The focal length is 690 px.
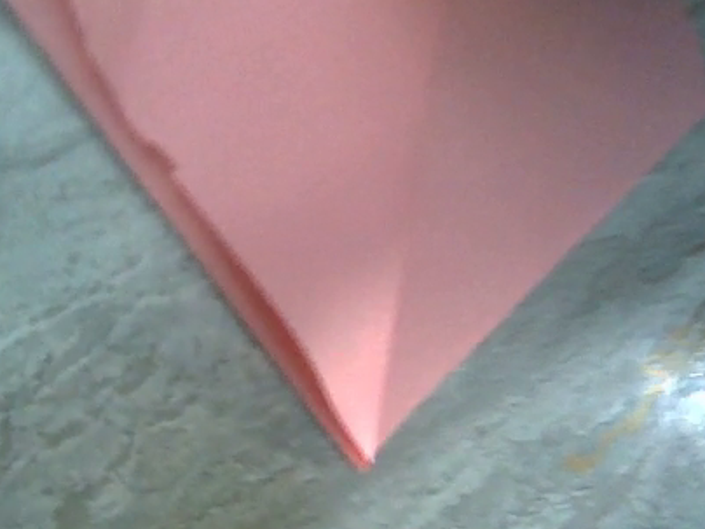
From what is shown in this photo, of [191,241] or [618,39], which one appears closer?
[191,241]

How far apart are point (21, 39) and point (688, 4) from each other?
0.11 metres

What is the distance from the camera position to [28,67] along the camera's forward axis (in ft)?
0.24

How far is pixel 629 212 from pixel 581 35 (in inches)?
1.33

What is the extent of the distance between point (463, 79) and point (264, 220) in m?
0.04

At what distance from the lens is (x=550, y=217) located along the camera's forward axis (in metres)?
0.12

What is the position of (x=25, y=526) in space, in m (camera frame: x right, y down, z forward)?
(-0.039, 0.031, 0.079)

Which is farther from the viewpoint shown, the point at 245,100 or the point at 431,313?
the point at 431,313

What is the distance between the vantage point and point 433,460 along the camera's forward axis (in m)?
0.11

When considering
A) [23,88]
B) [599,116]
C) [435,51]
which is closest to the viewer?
[23,88]

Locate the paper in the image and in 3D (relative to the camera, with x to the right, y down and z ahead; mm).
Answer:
[376, 158], at (3, -15, 97)

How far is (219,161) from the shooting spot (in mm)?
85

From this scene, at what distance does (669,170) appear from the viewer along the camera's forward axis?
5.20 inches

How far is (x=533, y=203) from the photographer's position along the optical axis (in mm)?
114

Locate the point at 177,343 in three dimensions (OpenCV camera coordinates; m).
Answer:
(-0.022, 0.010, 0.086)

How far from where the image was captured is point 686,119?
0.13m

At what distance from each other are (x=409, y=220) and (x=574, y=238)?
37mm

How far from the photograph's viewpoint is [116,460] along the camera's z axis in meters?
0.08
